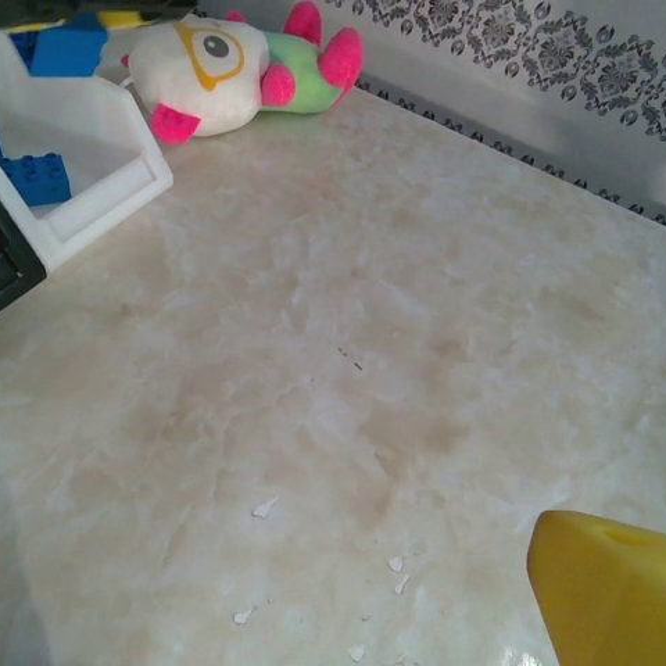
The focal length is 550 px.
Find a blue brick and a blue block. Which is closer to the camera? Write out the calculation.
Blue brick: at (65, 49), depth ~ 30.4 cm
Blue block: at (38, 179), depth ~ 38.3 cm
Depths: 30.4 < 38.3
Answer: blue brick
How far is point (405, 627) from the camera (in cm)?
25.8
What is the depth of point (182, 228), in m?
0.41
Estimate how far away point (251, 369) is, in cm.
33.7
